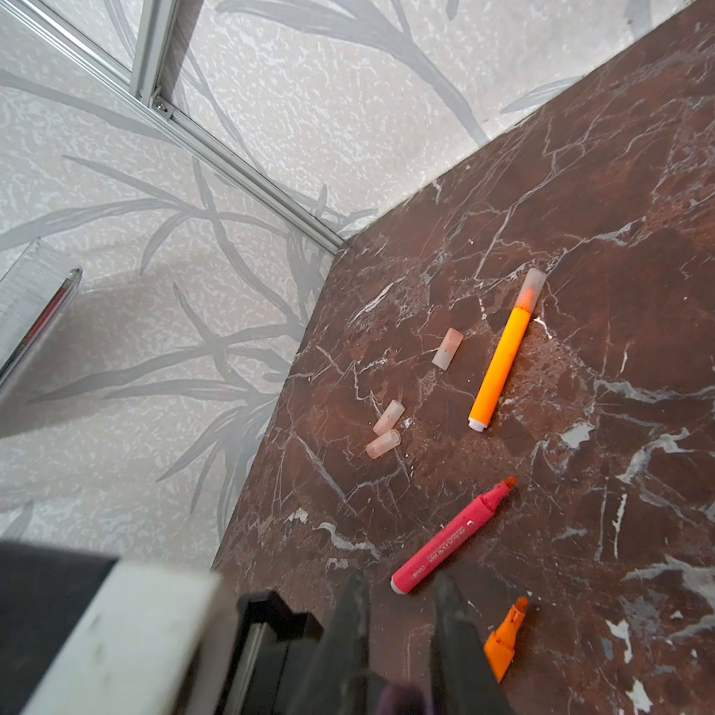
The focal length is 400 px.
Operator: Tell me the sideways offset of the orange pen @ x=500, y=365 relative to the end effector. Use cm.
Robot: right: 8.7
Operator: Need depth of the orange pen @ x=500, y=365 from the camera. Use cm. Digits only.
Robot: 32.0
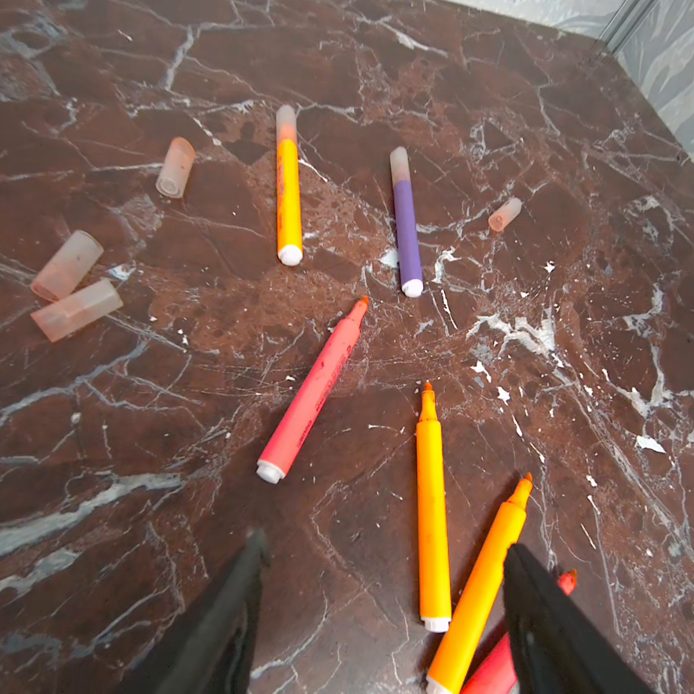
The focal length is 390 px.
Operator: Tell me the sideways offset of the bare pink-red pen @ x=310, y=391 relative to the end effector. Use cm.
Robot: left: 3.8
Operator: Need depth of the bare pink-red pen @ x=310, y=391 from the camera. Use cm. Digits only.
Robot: 21.8
